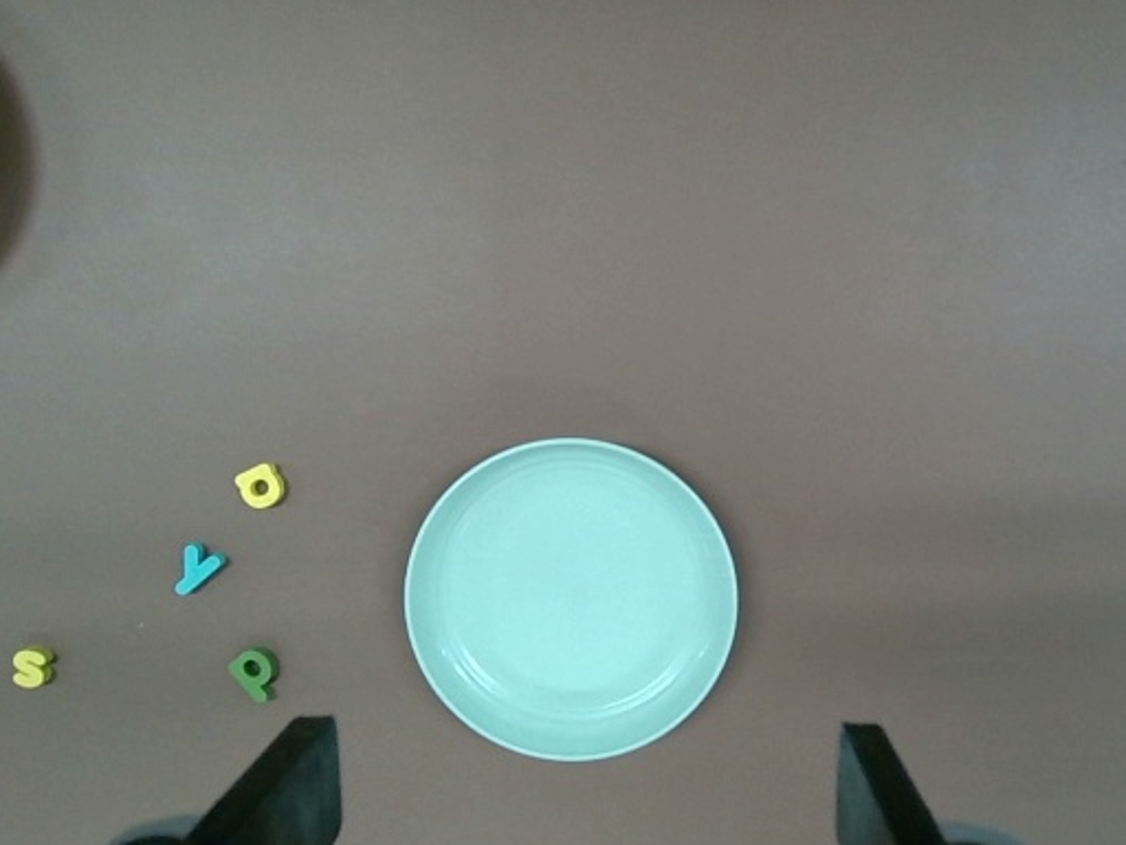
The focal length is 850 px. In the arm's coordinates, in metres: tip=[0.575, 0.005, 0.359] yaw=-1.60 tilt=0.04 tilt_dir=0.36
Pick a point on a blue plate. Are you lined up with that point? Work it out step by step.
Blue plate: at (570, 573)
Going straight down, the gripper lands at: (637, 484)
Gap right in the image ≈ -0.042 m
Gap up in the image ≈ -0.056 m
Image right, in the arm's axes = (cos(yaw), sin(yaw)) = (cos(-1.60), sin(-1.60)) = (-0.029, -1.000)
Image up, in the arm's axes = (-sin(yaw), cos(yaw)) = (1.000, -0.029)
Move = gap right * image right + gap up * image up = -0.042 * (-0.029, -1.000) + (-0.056) * (1.000, -0.029) = (-0.055, 0.044) m
Goal = tip + move = (0.575, 0.005) + (-0.055, 0.044) = (0.520, 0.049) m
Distance to move = sqrt((-0.055)^2 + 0.044^2) = 0.070 m
Lined up (within 0.02 m)? 0.070 >= 0.02, so no
